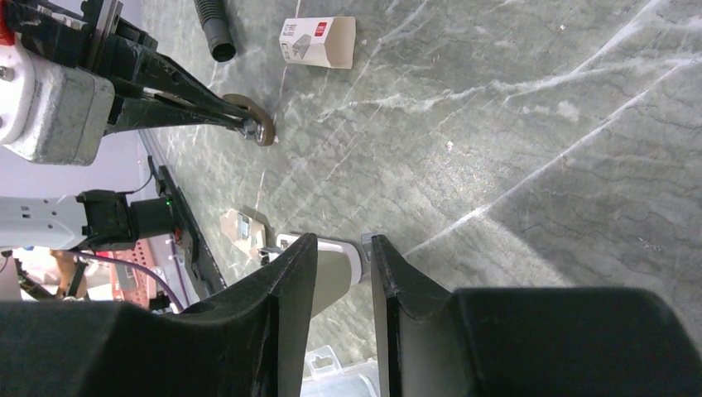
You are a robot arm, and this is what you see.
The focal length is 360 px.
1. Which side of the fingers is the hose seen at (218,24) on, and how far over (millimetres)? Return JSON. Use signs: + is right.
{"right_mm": -124}
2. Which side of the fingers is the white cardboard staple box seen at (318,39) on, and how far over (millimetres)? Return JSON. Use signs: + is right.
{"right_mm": -17}
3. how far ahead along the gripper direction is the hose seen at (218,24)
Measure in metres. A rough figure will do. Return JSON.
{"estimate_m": 0.25}
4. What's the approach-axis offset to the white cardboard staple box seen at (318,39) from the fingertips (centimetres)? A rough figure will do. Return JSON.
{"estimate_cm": 12}
